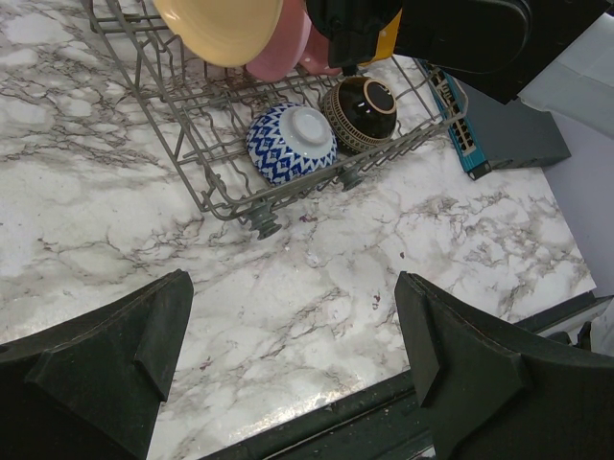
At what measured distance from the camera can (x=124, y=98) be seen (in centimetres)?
41.1

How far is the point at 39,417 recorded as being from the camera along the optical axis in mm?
66

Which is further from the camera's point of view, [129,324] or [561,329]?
[561,329]

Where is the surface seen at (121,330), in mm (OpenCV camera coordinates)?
(-48, 24, 94)

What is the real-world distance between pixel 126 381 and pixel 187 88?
0.425m

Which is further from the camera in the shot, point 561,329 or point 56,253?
point 561,329

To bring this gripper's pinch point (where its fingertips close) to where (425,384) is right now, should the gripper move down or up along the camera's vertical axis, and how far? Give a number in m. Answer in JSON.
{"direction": "down", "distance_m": 0.027}

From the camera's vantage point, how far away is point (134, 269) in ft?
1.171

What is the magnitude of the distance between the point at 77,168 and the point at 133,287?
131mm

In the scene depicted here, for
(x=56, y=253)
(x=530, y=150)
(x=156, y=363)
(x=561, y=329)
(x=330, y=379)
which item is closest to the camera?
(x=156, y=363)

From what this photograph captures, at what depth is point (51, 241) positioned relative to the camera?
334 mm

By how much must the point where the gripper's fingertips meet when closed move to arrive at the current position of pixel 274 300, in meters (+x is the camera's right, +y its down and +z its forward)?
(-0.032, 0.053, 0.262)

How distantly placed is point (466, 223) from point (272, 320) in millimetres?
371

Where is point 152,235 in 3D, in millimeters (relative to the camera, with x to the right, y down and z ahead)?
(-158, 1, 375)

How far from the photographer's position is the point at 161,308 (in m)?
0.119

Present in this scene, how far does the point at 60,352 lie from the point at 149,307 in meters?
0.037

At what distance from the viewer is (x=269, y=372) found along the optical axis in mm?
382

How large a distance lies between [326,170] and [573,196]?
654mm

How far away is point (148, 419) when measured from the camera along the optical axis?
0.357 ft

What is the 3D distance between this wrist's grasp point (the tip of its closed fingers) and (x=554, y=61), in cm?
16.4

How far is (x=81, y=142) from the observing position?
0.374m

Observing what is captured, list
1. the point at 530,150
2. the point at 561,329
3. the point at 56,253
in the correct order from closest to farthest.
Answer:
the point at 56,253 → the point at 561,329 → the point at 530,150

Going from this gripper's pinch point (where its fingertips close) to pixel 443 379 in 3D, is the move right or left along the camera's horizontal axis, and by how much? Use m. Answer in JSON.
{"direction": "right", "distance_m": 0.042}

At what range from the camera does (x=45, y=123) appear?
14.34 inches

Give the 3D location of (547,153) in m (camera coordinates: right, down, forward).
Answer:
(0.457, -0.156, 0.717)

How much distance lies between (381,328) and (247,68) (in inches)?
14.59

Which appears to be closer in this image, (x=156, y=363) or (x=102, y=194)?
(x=156, y=363)
